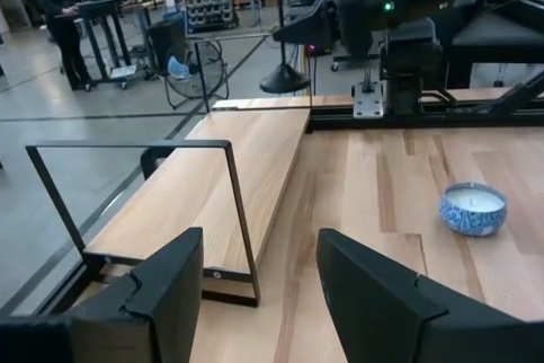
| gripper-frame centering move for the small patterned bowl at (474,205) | right 25.5 centimetres; down 10.5 centimetres |
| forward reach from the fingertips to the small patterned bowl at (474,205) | 26.3 centimetres |
